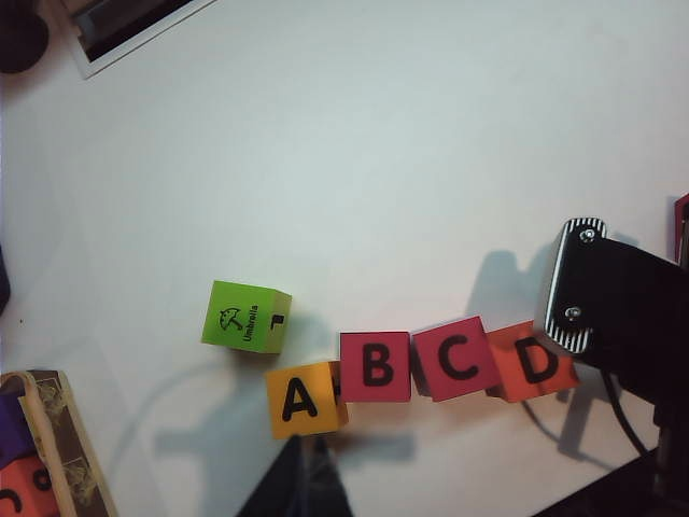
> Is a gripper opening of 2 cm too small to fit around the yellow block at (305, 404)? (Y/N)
Y
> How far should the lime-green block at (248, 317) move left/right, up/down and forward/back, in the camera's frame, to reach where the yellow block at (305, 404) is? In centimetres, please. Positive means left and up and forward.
(-5, -6, -4)
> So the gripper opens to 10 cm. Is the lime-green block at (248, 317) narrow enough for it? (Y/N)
Y
